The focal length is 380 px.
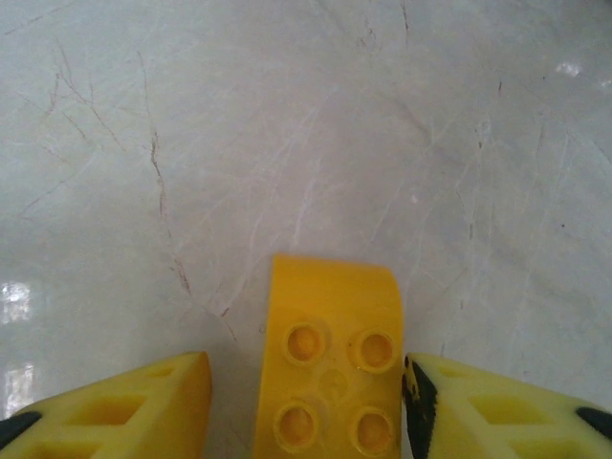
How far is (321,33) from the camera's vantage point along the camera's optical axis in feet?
0.434

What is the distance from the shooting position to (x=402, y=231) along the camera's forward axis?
116mm

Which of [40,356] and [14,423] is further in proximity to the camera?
[40,356]

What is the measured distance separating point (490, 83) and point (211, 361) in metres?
0.135

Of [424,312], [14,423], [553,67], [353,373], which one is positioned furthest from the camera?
[553,67]

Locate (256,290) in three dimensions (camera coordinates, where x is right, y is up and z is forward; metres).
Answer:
(-0.012, -0.016, 0.104)

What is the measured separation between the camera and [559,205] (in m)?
0.127

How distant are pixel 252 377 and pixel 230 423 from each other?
0.012 m

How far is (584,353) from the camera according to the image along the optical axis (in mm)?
114

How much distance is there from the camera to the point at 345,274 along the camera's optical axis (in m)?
0.094

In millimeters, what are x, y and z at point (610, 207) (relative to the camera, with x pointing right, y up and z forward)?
(108, 8, 130)

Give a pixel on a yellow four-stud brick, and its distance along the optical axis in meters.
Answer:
(330, 316), 0.086 meters

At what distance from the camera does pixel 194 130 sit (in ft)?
0.376

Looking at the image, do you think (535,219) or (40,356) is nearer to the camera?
(40,356)

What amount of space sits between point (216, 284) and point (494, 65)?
12.9 centimetres

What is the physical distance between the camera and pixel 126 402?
0.231ft

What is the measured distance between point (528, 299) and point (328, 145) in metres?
0.079

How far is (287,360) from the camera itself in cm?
8.1
